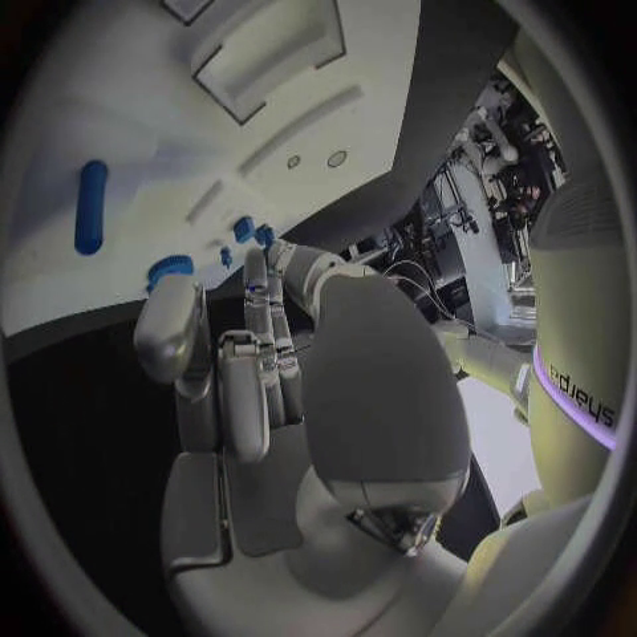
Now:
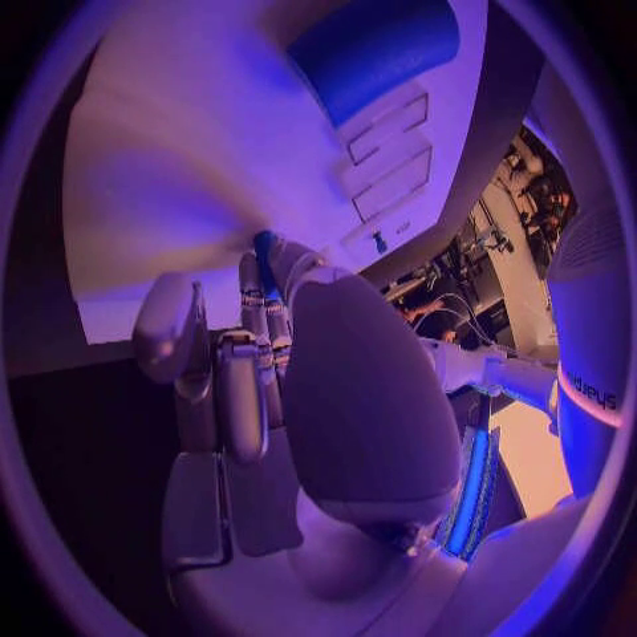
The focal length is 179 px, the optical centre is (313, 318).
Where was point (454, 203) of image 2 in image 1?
[414, 146]
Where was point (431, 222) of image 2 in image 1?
[384, 168]
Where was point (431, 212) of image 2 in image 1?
[382, 149]
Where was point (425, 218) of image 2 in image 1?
[373, 155]
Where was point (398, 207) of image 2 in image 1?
[319, 119]
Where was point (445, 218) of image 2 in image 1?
[402, 166]
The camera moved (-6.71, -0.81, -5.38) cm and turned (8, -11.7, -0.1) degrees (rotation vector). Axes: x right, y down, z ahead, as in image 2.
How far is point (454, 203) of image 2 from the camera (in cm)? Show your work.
Match in image 1: (414, 146)
Lens distortion: too large to triangulate
Depth by eye: about 22.9 cm
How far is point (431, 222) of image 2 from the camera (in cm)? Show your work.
Match in image 1: (384, 168)
Lens distortion: too large to triangulate
Depth by eye: about 26.4 cm
